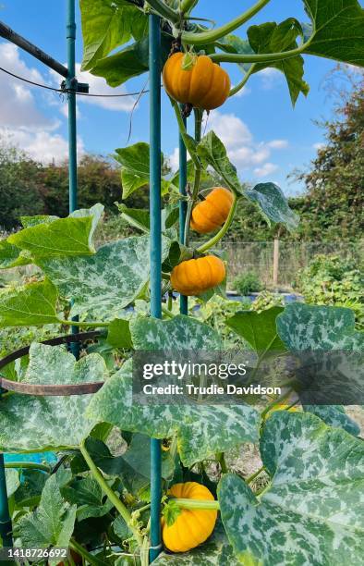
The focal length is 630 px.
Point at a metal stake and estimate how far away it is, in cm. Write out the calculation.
Location: (156, 252)
Endpoints: (152, 15), (156, 555)
Apparent size = √((156 - 152)² + (555 - 15)²) = 540 px
Real size ≈ 78.4 cm
Distance from the camera = focal length × real size / apparent size = 630 × 78.4 / 540 = 91.5 cm
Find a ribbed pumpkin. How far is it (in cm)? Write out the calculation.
Location: (189, 519)
Endpoints: (181, 551), (199, 484)
Apparent size = √((199 - 181)² + (551 - 484)²) = 69 px
Real size ≈ 10.3 cm
Distance from the camera = focal length × real size / apparent size = 630 × 10.3 / 69 = 94.0 cm
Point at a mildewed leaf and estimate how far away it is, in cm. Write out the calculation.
Location: (103, 276)
Endpoints: (59, 290), (166, 256)
Apparent size = √((166 - 59)² + (290 - 256)²) = 112 px
Real size ≈ 18.6 cm
Distance from the camera = focal length × real size / apparent size = 630 × 18.6 / 112 = 104.6 cm
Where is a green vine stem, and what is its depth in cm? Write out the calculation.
Location: (197, 176)
Endpoints: (188, 245), (200, 110)
Apparent size = √((200 - 188)² + (245 - 110)²) = 136 px
Real size ≈ 23.3 cm
Distance from the camera = focal length × real size / apparent size = 630 × 23.3 / 136 = 107.9 cm
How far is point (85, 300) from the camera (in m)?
1.01
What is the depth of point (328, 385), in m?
1.10
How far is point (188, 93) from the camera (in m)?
0.99
